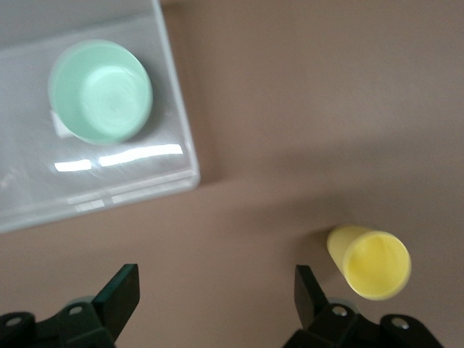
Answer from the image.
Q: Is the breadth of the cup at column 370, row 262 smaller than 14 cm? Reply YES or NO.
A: YES.
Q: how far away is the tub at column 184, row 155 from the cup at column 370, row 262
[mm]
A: The distance is about 284 mm.
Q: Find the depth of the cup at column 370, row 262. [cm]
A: About 36.5 cm from the camera.
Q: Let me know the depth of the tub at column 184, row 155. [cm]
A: Its depth is about 38.5 cm.
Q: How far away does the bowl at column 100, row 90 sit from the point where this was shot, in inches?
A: Close to 14.8 in.
